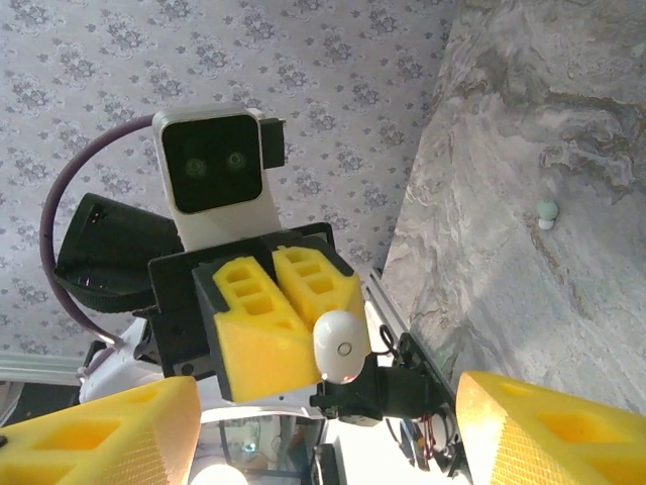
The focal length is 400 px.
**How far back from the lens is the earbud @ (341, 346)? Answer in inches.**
roughly 4 inches

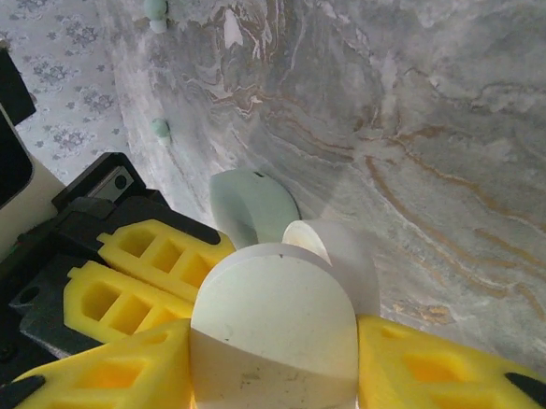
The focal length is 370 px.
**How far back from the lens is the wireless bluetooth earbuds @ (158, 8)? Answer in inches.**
roughly 10 inches

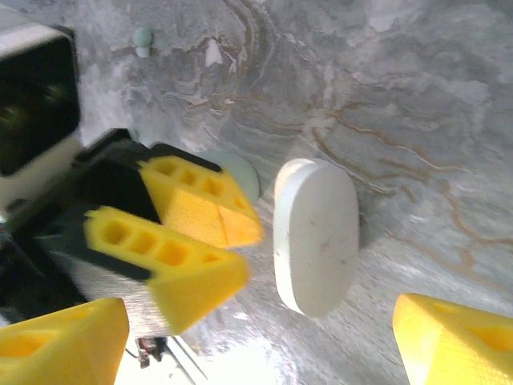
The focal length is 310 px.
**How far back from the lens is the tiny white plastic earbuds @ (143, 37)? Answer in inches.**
roughly 11 inches

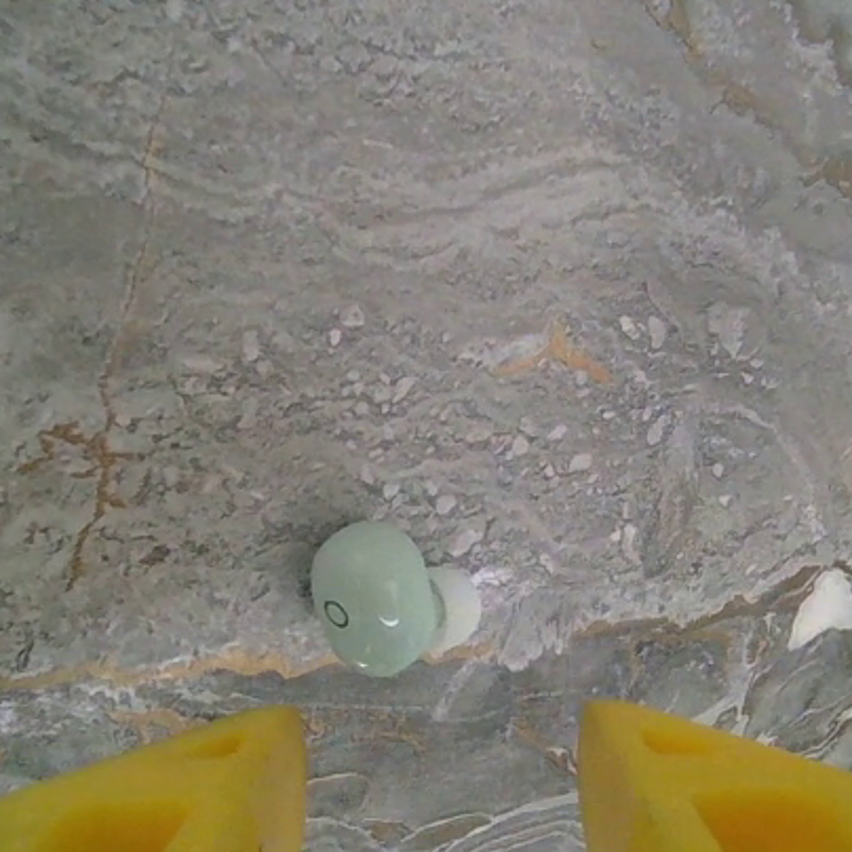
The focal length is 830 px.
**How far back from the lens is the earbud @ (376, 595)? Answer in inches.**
roughly 4 inches

